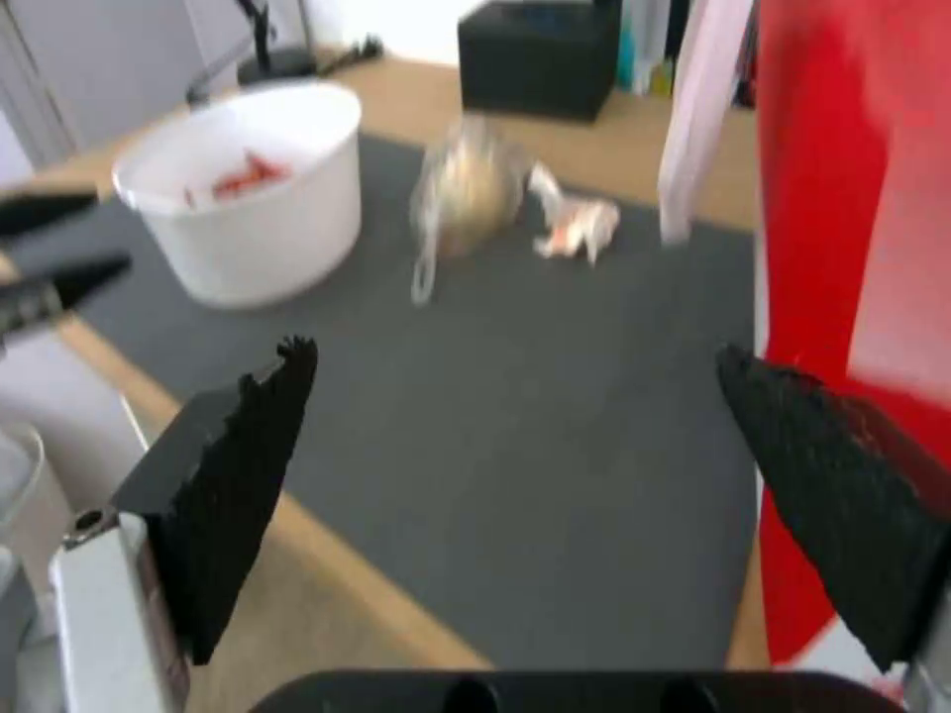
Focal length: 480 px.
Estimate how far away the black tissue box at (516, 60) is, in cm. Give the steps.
Physical size ≈ 22.3 cm
Endpoints: (460, 60), (616, 60)
Size in the image = 616 - 460 = 156 px
Distance = focal length * physical size / size in the image = 480 * 22.3 / 156 = 68.6 cm
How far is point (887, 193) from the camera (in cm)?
13.4
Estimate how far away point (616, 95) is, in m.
0.708
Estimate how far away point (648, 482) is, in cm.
31.4
